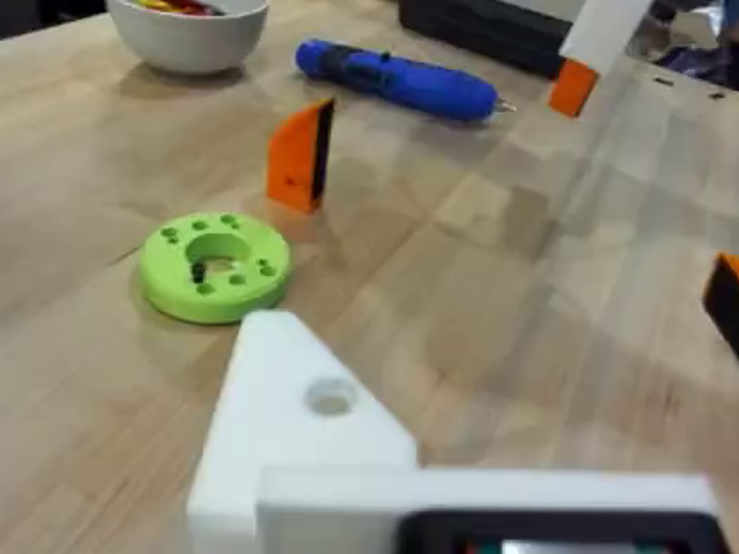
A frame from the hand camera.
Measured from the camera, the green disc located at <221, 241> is 41.2 centimetres away.
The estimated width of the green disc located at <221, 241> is 8.4 centimetres.
